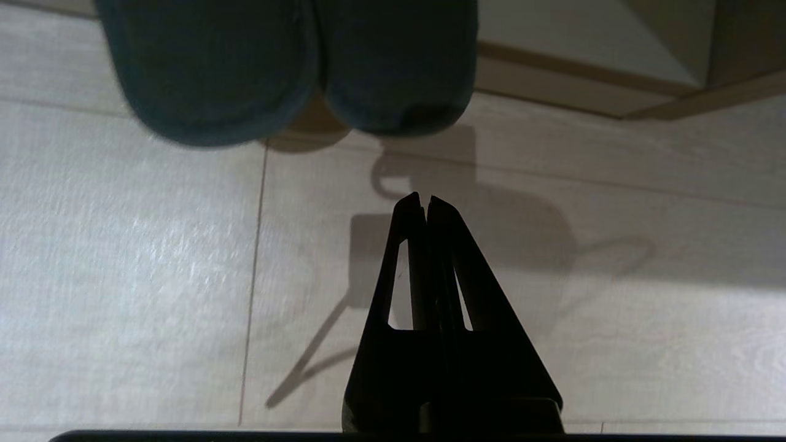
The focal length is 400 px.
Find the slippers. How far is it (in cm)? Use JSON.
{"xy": [245, 67], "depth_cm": 15.0}
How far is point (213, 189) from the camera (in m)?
0.240
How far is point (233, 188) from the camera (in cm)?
24.2
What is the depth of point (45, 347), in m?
0.227
